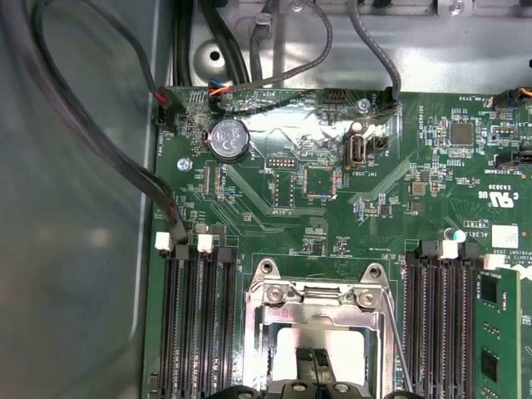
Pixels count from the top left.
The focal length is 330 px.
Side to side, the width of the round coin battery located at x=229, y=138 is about 2.1cm.
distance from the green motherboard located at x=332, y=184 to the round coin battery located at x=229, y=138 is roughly 5.9cm
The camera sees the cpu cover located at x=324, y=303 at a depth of 16.4cm.
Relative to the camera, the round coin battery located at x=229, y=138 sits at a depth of 17.1cm.
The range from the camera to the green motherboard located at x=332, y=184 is 17.3cm.
